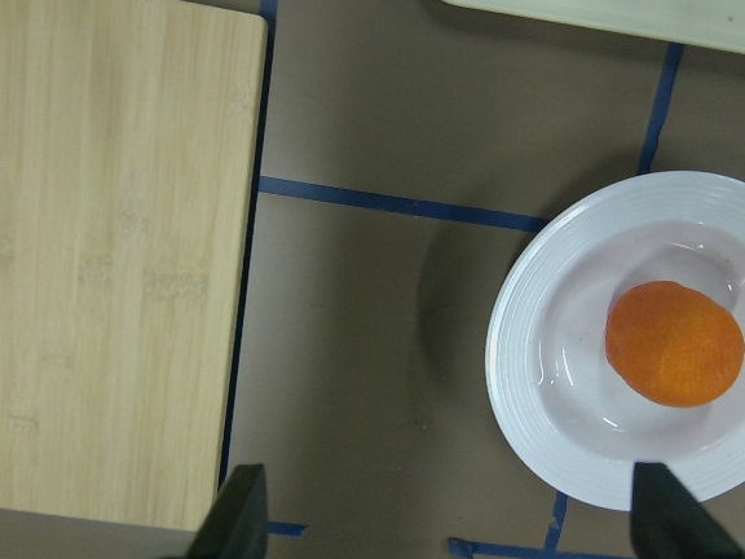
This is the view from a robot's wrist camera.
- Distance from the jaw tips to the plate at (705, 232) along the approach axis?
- About 21.1 cm.
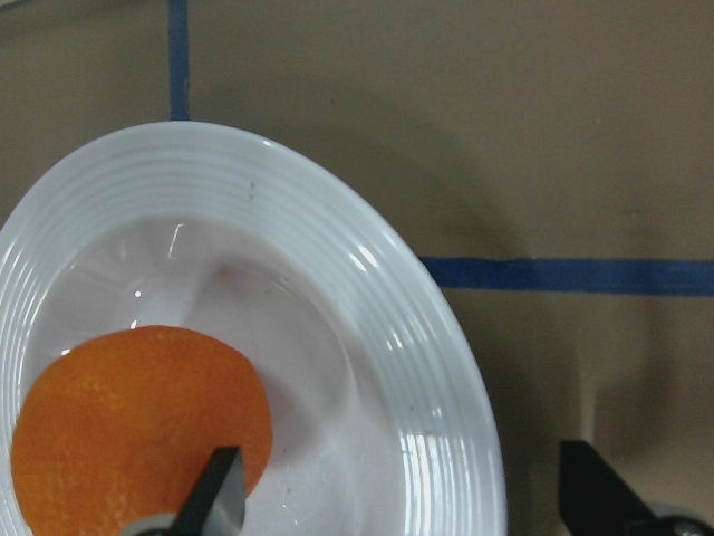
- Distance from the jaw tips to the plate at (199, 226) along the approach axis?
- About 2.0 cm.
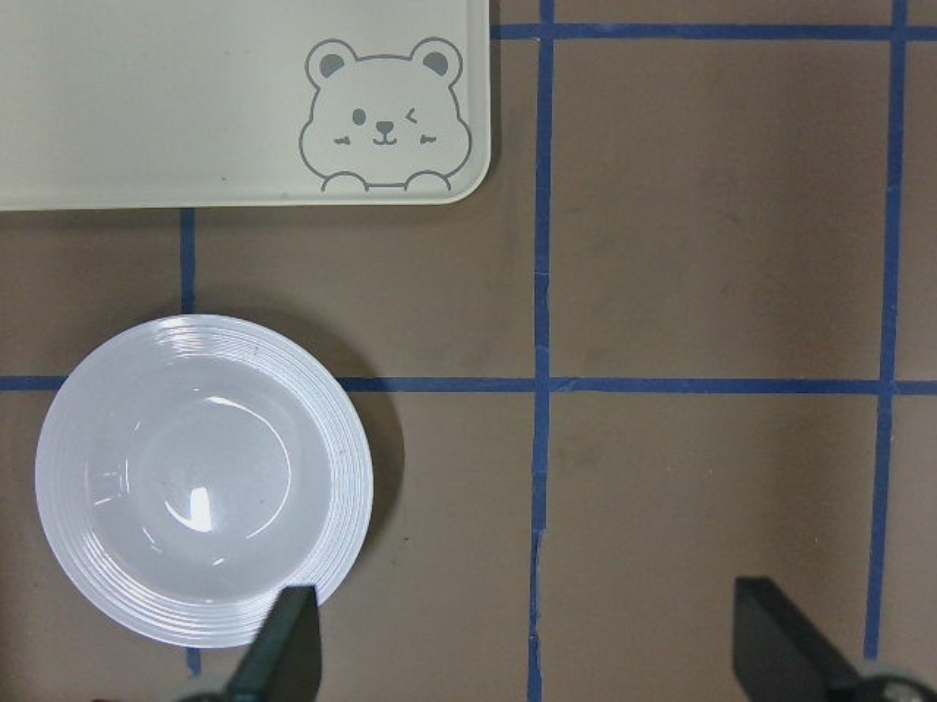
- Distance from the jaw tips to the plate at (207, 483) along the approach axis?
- About 30.7 cm.
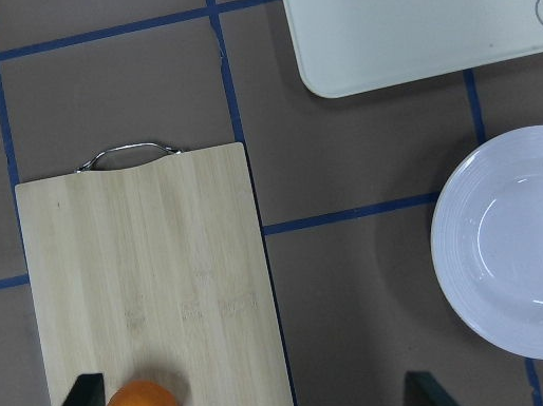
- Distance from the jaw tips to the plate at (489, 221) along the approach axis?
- About 32.8 cm.
